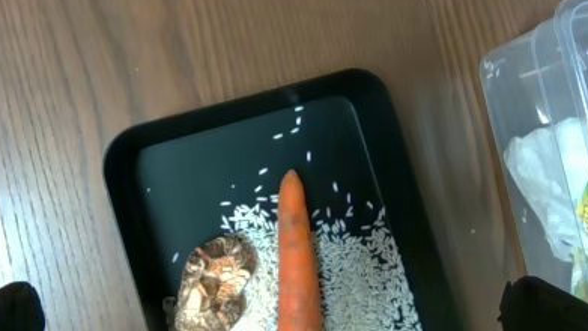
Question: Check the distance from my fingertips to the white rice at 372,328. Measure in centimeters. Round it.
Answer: 27 centimeters

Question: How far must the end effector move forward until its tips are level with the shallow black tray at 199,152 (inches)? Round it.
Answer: 9 inches

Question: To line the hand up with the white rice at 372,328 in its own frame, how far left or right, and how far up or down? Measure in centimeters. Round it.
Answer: right 7 centimeters, down 20 centimeters

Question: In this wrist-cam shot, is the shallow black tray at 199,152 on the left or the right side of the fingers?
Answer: left

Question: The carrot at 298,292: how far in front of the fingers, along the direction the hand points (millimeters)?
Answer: 163 millimeters

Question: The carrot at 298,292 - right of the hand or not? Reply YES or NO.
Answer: YES

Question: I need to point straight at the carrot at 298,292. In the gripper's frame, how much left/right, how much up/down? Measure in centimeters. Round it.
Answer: right 2 centimeters, down 16 centimeters

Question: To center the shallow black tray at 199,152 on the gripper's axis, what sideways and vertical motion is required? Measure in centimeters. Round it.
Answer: left 5 centimeters, down 8 centimeters

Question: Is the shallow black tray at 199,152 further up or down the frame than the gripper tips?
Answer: up

